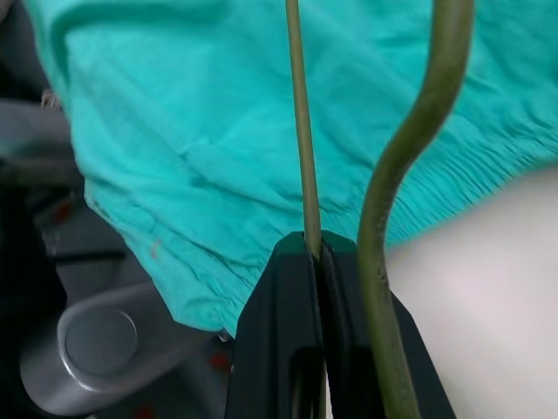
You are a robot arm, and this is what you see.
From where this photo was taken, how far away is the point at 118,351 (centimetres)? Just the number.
28.6
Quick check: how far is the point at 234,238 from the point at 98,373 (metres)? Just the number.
0.214
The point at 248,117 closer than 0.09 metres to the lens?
No.
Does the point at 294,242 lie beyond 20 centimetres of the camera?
No.
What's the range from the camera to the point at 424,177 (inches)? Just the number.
5.5
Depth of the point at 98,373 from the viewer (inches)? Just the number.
10.6
